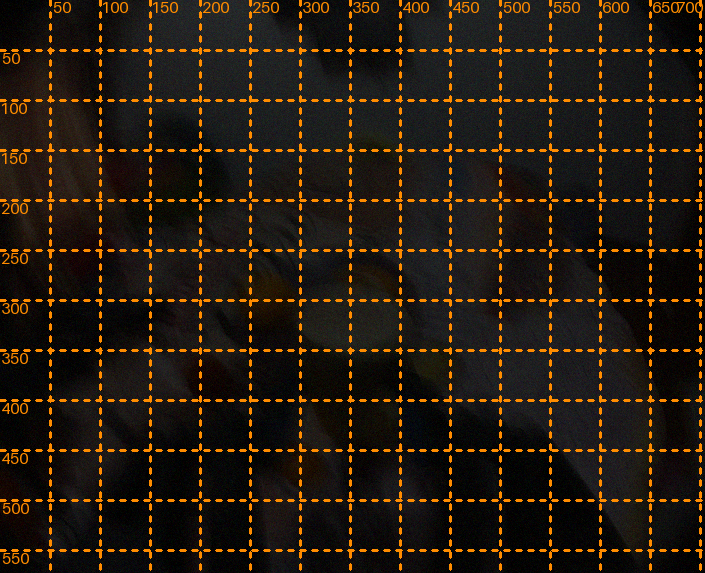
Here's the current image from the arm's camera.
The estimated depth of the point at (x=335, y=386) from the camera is 3 in.
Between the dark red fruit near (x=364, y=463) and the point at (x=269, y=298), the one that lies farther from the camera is the point at (x=269, y=298).
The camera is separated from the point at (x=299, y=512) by 6 in.
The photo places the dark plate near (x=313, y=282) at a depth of 13 in.
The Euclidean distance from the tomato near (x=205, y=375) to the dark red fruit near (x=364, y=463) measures 6 in.
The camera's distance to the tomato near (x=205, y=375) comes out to 9 in.
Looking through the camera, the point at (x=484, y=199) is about 16 in away.
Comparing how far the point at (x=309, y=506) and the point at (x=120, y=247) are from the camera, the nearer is the point at (x=309, y=506).
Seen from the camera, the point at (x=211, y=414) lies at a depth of 9 in.
